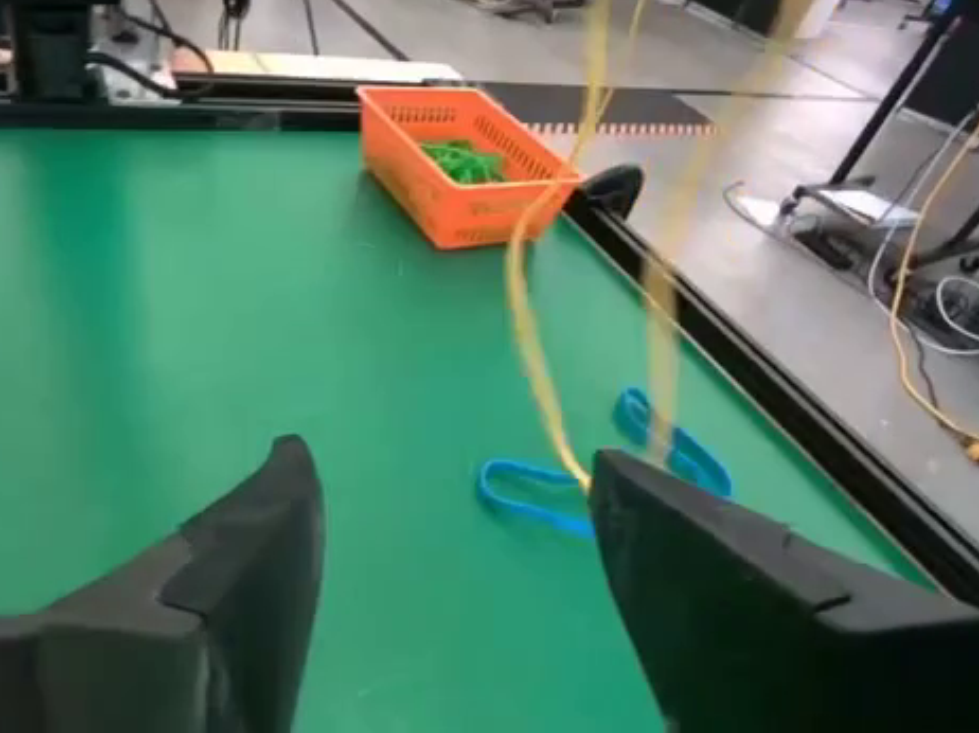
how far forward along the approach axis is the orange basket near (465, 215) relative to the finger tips approximately 14.1 in
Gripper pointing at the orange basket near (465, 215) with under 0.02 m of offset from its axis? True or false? false
